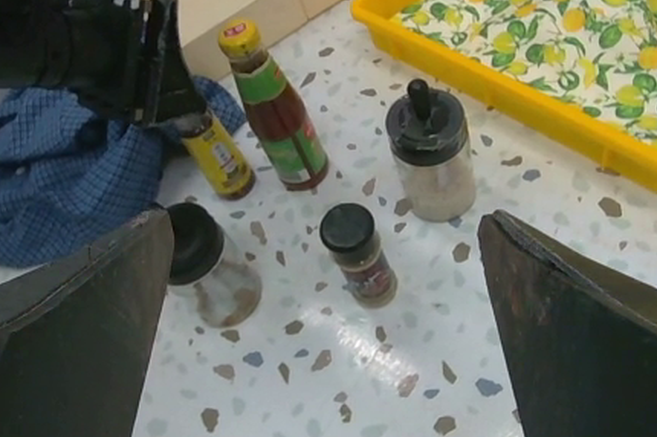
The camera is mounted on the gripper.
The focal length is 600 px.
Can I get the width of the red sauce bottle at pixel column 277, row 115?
roughly 5 cm
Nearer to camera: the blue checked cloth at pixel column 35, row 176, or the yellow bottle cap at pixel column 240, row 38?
the yellow bottle cap
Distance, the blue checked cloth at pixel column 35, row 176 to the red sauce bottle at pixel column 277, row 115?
roughly 30 cm
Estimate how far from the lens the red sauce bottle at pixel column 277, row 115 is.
roughly 51 cm
